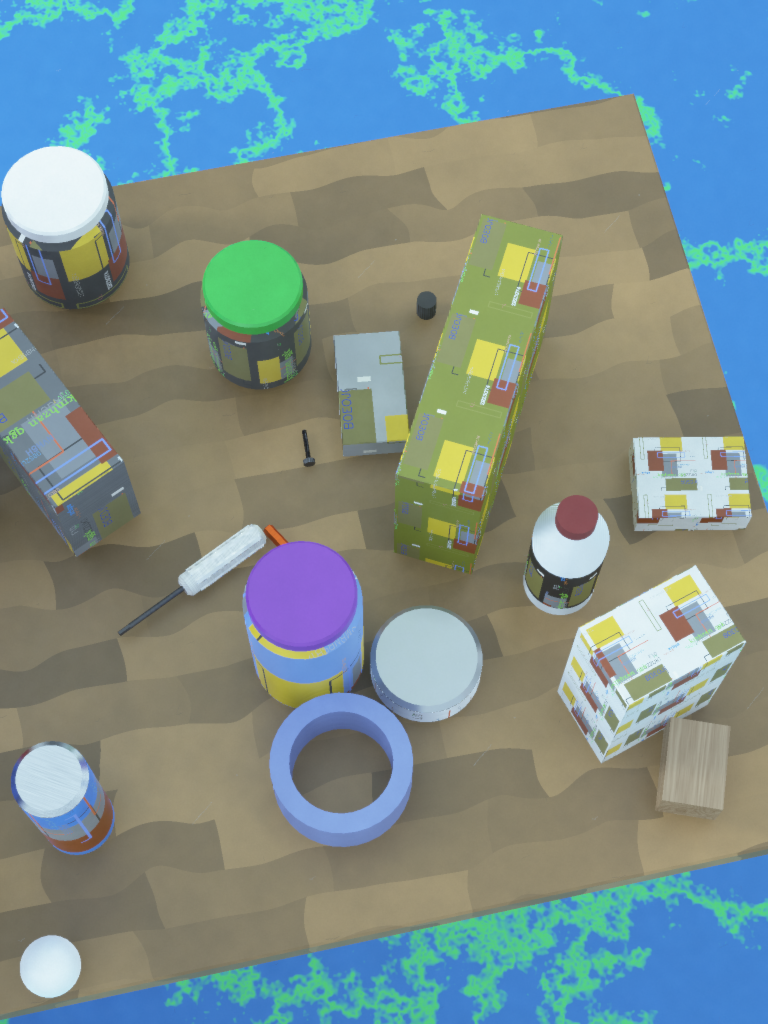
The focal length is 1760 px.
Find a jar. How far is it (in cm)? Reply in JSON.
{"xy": [256, 314], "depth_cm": 135.2}
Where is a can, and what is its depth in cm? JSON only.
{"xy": [426, 663], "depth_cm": 132.2}
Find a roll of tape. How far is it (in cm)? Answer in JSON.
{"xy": [318, 723], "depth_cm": 130.8}
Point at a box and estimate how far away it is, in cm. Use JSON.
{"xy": [648, 663], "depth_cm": 119.6}
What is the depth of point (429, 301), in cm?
145.7
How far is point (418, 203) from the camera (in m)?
1.52
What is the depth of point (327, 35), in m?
2.47
